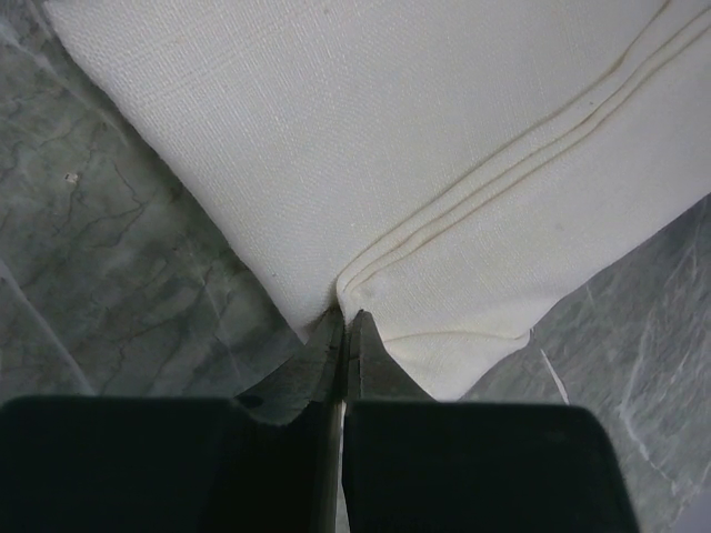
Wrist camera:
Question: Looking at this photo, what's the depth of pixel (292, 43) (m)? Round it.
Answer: 0.11 metres

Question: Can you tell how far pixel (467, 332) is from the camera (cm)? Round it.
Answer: 18 centimetres

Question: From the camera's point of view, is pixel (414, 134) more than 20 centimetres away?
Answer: nope

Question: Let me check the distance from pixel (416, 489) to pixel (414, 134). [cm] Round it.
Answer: 12 centimetres

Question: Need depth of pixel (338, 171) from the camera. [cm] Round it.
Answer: 13 centimetres

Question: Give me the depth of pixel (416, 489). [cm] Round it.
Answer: 3 centimetres

